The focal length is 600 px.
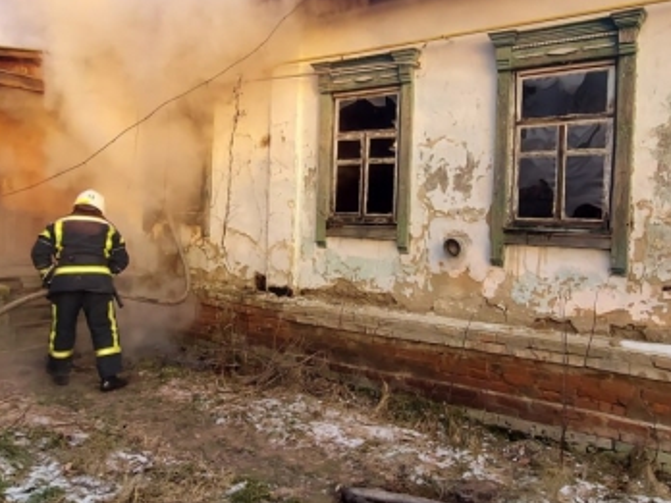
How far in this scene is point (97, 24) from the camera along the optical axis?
7533mm

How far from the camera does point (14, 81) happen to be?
26.7ft

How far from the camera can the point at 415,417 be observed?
5.50 m

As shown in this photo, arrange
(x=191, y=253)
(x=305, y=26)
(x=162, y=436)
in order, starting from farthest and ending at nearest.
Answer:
(x=191, y=253) > (x=305, y=26) > (x=162, y=436)

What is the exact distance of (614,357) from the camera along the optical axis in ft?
15.3

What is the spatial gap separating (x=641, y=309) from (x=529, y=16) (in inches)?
108

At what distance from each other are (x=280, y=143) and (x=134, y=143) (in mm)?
2491

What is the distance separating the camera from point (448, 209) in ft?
18.8

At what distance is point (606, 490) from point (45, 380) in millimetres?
5425

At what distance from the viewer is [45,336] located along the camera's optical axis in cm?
825

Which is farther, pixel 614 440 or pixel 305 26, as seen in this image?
pixel 305 26

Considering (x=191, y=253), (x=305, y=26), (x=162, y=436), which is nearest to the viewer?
(x=162, y=436)

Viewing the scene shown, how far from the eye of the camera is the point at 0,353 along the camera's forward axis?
24.9ft

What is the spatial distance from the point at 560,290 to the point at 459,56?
2.39 meters

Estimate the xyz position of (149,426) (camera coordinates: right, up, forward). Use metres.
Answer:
(-1.56, -1.47, 5.20)

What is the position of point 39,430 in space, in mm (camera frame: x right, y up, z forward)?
(-2353, -1422, 4965)

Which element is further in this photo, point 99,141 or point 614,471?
point 99,141

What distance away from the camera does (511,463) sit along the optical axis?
4635 millimetres

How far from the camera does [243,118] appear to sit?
23.8ft

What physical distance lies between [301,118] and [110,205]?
3.52 m

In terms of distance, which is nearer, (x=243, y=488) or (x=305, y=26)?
(x=243, y=488)

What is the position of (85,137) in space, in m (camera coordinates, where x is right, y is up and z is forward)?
(-3.37, 1.56, 8.29)

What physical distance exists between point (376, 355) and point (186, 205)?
357 cm
